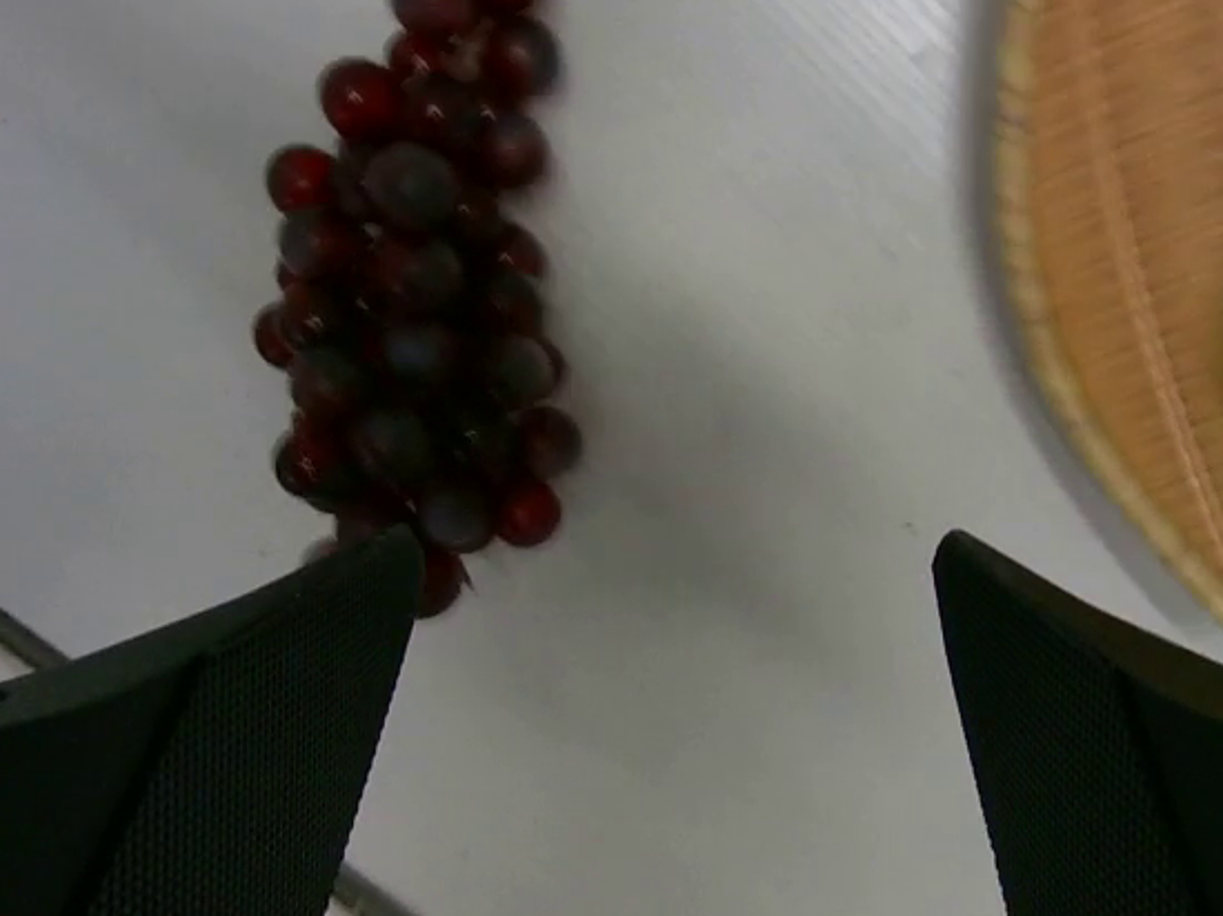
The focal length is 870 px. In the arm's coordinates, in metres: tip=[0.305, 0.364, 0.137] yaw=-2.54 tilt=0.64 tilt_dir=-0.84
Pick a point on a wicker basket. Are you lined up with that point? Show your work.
Wicker basket: at (1212, 61)
Spot straight below the gripper: (731, 402)
Offset right in the picture: about 0.120 m
Offset up in the picture: about 0.092 m
Picture right, in the arm's axes = (cos(yaw), sin(yaw)) = (cos(-2.54), sin(-2.54)) = (-0.824, -0.566)
Picture up, in the arm's axes = (-sin(yaw), cos(yaw)) = (0.566, -0.824)
Move = offset right * picture right + offset up * picture up = 0.120 * (-0.824, -0.566) + 0.092 * (0.566, -0.824) = (-0.047, -0.144) m
New position = tip + move = (0.305, 0.364) + (-0.047, -0.144) = (0.258, 0.220) m
Length of the move = sqrt((-0.047)^2 + (-0.144)^2) = 0.151 m
Lined up (within 0.02 m)? 0.151 >= 0.02, so no
